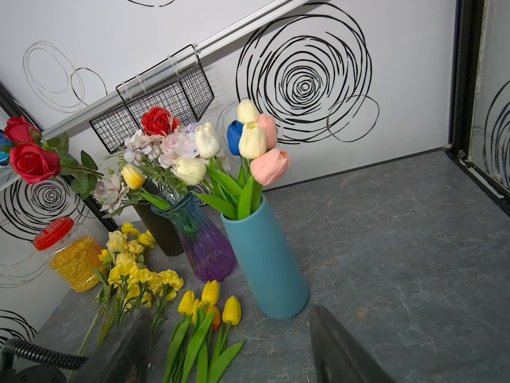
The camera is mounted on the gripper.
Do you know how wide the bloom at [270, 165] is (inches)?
About 1.2 inches
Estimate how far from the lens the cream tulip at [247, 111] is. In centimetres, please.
About 32.4 centimetres
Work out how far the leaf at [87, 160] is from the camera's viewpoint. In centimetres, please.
About 47.7 centimetres
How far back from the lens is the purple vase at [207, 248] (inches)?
About 19.8 inches
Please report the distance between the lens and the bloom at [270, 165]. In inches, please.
About 10.4 inches
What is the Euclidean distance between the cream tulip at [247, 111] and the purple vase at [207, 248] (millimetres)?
About 295 millimetres
